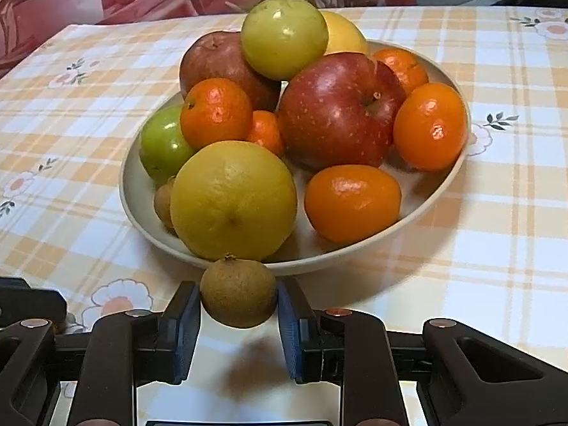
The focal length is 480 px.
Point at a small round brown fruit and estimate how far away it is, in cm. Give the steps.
Location: (237, 288)
Endpoints: (231, 326), (245, 259)
Size in pixels = sqrt((245 - 231)^2 + (326 - 259)^2) = 68 px
Physical size: about 2.0 cm
Depth = focal length * physical size / size in pixels = 480 * 2.0 / 68 = 14.1 cm
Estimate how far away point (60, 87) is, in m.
0.47
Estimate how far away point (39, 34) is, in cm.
66.3
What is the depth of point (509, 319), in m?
0.16
